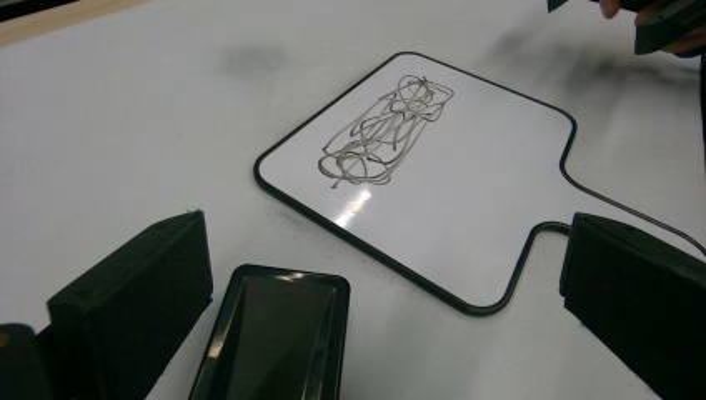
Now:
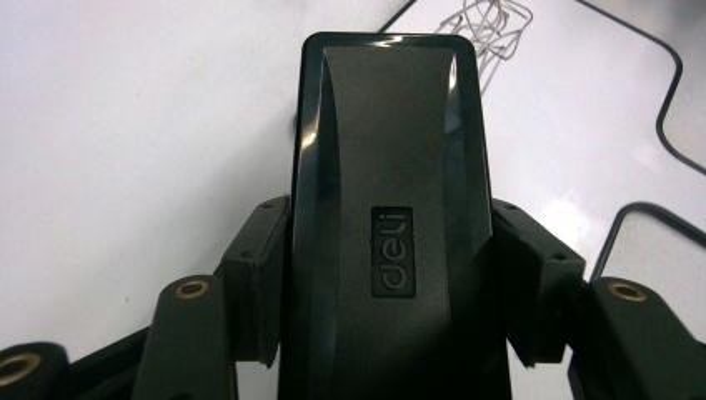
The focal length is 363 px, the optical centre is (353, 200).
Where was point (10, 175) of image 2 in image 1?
[8, 208]
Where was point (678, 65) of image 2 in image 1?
[573, 125]
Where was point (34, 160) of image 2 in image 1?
[31, 197]
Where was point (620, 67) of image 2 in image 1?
[526, 126]
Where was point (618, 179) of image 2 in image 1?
[529, 205]
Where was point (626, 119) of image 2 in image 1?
[534, 161]
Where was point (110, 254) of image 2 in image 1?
[82, 267]
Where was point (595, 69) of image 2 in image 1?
[505, 127]
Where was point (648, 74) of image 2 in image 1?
[549, 130]
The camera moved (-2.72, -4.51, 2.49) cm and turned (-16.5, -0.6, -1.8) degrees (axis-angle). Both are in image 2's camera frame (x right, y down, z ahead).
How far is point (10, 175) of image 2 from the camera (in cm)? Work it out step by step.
In image 1: (8, 208)
Lens distortion: small
With the camera's turn undone = (8, 208) rotated by (16.5, 0.6, 1.8) degrees = (3, 90)
Shift in y = 90 - 175 = -85 px
Pixels from centre = 90 - 200 = -110 px
Depth = (focal length × move down - pixels from centre × move ahead) / shift = (363 × (-4.51) - (-110) × 2.49) / (-85) = (-1637.13 - (-273.9)) / (-85) = -1363.23 / (-85) = 16.0 cm
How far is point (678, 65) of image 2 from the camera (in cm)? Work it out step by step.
In image 1: (573, 125)
Lens distortion: small
With the camera's turn undone = (573, 125) rotated by (16.5, 0.6, 1.8) degrees = (607, 13)
Shift in x = 607 - 678 = -71 px
Pixels from centre = 607 - 353 = 254 px
Depth = (focal length × move right - pixels from centre × move ahead) / shift = (363 × (-2.72) - 254 × 2.49) / (-71) = (-987.36 - 632.46) / (-71) = -1619.82 / (-71) = 22.8 cm
